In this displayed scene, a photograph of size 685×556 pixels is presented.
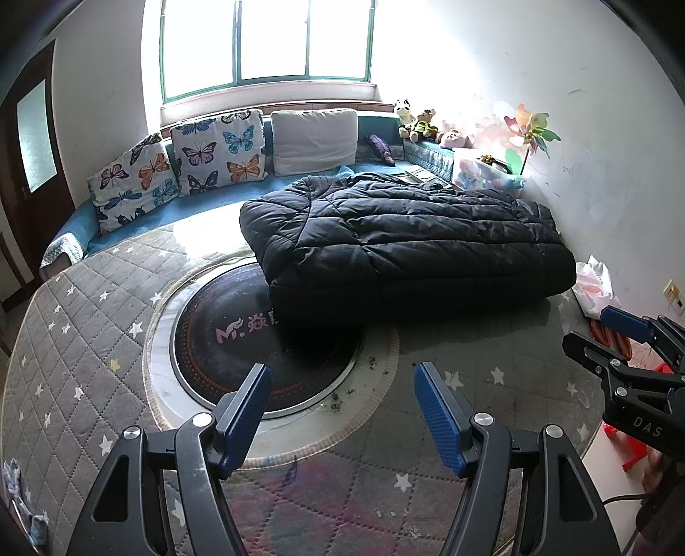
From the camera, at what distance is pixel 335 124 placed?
175.4 cm

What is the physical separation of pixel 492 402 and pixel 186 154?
2153 mm

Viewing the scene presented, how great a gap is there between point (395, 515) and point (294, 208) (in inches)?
15.33

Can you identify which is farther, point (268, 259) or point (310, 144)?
point (310, 144)

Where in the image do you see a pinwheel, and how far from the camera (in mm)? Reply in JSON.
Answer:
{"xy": [531, 133], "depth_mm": 946}

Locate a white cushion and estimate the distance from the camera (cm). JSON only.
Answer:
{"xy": [315, 139], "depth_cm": 177.9}

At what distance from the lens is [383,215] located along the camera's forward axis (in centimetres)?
35.0

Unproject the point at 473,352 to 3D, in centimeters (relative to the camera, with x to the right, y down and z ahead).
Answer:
(18.1, 7.9, 33.0)

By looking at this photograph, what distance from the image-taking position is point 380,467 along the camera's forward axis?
0.741 ft

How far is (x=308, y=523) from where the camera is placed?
18.1cm

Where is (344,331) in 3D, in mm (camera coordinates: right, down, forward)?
(5, 48, 348)

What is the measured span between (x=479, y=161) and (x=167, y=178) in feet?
6.891

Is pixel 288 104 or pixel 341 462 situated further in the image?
pixel 288 104

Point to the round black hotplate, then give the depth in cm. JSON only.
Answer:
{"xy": [240, 342], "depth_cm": 33.2}

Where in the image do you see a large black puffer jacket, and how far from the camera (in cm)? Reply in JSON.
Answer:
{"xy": [407, 240], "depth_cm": 32.4}

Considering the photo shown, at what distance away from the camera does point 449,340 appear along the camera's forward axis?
345 millimetres

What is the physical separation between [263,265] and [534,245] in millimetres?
413

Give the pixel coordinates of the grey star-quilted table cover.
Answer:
(86, 342)

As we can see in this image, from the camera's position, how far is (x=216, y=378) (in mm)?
292

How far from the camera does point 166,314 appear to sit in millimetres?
358

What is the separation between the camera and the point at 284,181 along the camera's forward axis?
1.770 m

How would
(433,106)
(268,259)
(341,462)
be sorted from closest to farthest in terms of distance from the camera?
(341,462), (268,259), (433,106)
